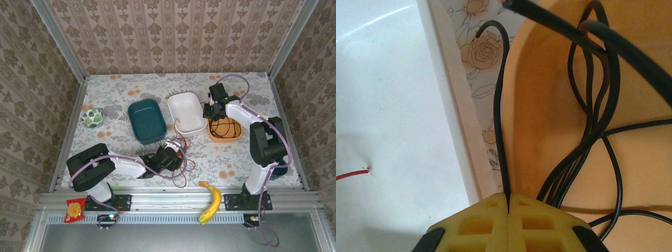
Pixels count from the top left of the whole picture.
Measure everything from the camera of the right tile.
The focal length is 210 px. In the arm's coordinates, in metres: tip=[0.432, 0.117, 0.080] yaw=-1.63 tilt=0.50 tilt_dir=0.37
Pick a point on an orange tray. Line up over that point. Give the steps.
Orange tray: pixel (546, 131)
Going straight down, the gripper lands at: (524, 174)
Offset right in the picture ≈ 0.016 m
Offset up in the picture ≈ 0.032 m
Picture right, in the arm's axes = (cos(yaw), sin(yaw)) = (cos(-1.63), sin(-1.63)) = (-0.059, -0.998)
Picture up, in the arm's axes = (-sin(yaw), cos(yaw)) = (0.998, -0.059)
Move = offset right × picture right + offset up × picture up = 0.016 × (-0.059, -0.998) + 0.032 × (0.998, -0.059) = (0.031, -0.018) m
Goal = tip + move = (0.432, 0.117) + (0.031, -0.018) = (0.463, 0.099) m
Distance to move = √(0.031² + (-0.018)²) = 0.036 m
Already lined up (within 0.02 m)? 0.036 ≥ 0.02, so no
